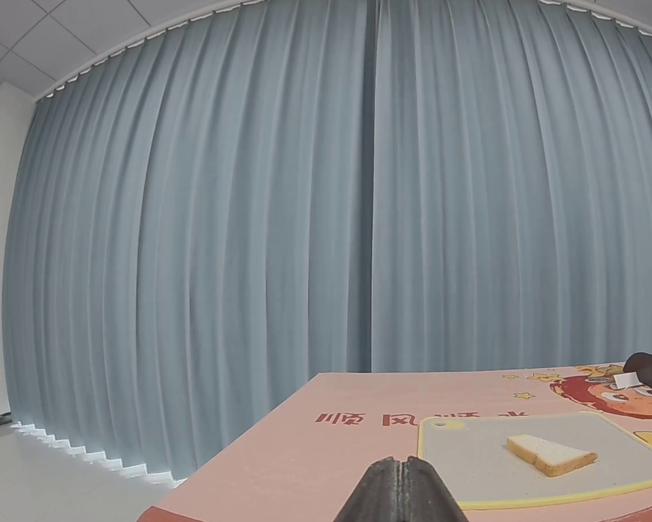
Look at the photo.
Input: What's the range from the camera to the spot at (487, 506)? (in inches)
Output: around 6.1 inches
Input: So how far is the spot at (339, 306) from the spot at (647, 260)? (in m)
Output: around 1.519 metres
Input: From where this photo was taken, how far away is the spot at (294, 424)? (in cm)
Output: around 38.3 centimetres
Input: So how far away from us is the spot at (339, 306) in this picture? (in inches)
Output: around 47.8 inches
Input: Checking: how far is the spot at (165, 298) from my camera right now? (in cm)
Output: around 146.5 centimetres
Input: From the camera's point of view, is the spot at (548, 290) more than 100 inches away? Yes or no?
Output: no
